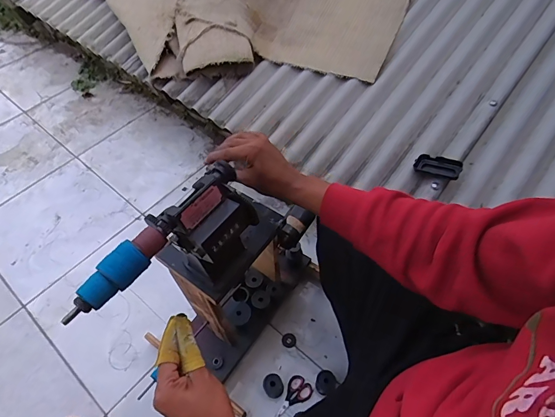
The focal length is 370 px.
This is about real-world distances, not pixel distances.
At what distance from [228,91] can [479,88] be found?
771 millimetres

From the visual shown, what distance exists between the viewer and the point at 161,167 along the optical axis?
128.9 cm

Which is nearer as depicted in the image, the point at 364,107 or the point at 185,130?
the point at 364,107

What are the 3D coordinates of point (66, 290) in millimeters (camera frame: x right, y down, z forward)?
(-594, 230, 1029)

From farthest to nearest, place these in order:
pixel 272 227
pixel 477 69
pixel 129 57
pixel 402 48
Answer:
pixel 129 57 > pixel 402 48 > pixel 477 69 > pixel 272 227

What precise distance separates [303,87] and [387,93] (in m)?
0.259

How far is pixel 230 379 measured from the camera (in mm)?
870

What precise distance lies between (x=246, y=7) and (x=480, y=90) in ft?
2.606

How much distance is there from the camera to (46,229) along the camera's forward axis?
1.152 meters

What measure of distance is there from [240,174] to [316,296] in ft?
1.748

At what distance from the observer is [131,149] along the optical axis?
132.6cm

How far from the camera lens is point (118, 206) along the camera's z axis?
1.192 m

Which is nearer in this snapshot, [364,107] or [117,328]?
[117,328]

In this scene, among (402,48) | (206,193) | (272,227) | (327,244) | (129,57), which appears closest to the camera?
(206,193)

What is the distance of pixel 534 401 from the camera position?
25.6cm

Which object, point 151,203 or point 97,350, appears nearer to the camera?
point 97,350

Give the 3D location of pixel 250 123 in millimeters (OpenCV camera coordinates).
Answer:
(-85, -267, 1152)

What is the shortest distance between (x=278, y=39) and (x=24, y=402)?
124.6cm

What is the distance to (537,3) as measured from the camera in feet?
3.912

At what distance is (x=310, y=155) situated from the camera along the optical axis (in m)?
1.069

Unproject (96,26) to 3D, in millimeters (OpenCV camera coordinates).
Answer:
(-688, -694, 1393)

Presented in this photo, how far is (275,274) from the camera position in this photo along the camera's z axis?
87.7cm

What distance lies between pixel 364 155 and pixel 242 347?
59.5cm
